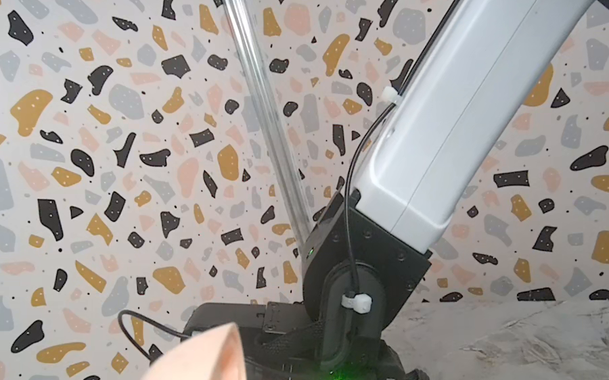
<question>Which one is more distant from the lens: pixel [402, 199] or pixel [533, 201]?</question>
<answer>pixel [533, 201]</answer>
<question>what depth is pixel [171, 136] at
I need it in cm. Round it.</question>
<answer>83</answer>
<question>Pixel [334, 316] from pixel [15, 66], distance in cm? Round it.</question>
<answer>62</answer>
<question>Which object has the greater depth, pixel [220, 92] or pixel [334, 316]?</question>
<answer>pixel [220, 92]</answer>
<question>So how far away from us is pixel [15, 66] in this picture in cm? Round it.</question>
<answer>65</answer>
<question>How far into the scene is pixel [443, 117], counting from the camera in cm? Round it.</question>
<answer>25</answer>
<question>What distance separates pixel [171, 136] from pixel [533, 201] in cm? Round it.</question>
<answer>62</answer>
